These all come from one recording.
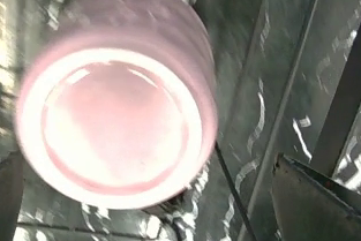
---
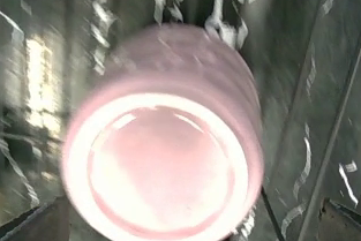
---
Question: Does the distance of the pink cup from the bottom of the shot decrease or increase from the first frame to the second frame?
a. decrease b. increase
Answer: a.

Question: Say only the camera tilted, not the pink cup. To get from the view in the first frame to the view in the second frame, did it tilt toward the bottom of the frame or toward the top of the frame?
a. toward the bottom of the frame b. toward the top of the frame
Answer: b.

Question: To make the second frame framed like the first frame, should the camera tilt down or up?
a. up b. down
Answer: b.

